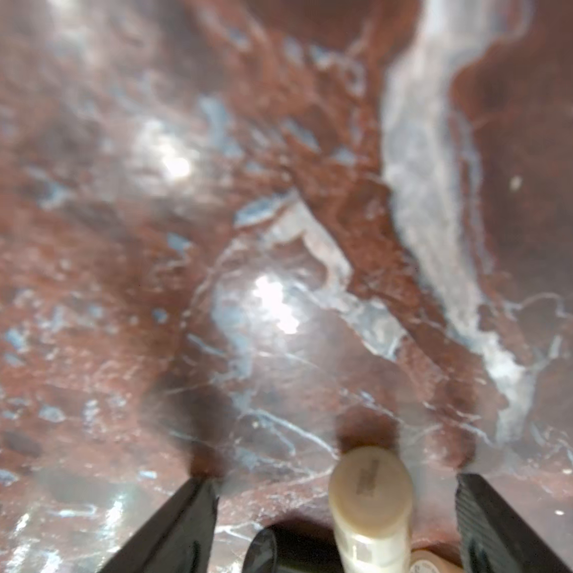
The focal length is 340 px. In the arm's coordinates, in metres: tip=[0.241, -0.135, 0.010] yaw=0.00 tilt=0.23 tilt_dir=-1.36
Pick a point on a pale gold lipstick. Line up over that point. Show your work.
Pale gold lipstick: pixel (370, 503)
Where the gripper would land: (333, 492)
Gap right in the picture ≈ 0.007 m
Gap up in the picture ≈ 0.022 m (measured parallel to the ground, though from here the point appears below the landing spot)
Picture right, in the arm's axes = (cos(yaw), sin(yaw)) = (cos(0.00), sin(0.00)) = (1.000, 0.000)
Picture up, in the arm's axes = (-sin(yaw), cos(yaw)) = (0.000, 1.000)
Move = gap right * picture right + gap up * picture up = 0.007 * (1.000, 0.000) + 0.022 * (0.000, 1.000) = (0.007, 0.022) m
New position = tip + move = (0.241, -0.135) + (0.007, 0.022) = (0.248, -0.113) m
Length of the move = sqrt(0.007^2 + 0.022^2) = 0.023 m
Lined up before moving (within 0.02 m)? 0.023 >= 0.02, so no
